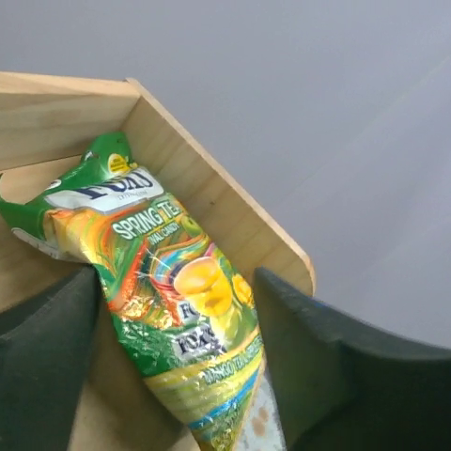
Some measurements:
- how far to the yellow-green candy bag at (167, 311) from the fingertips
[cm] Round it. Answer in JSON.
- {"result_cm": 2}
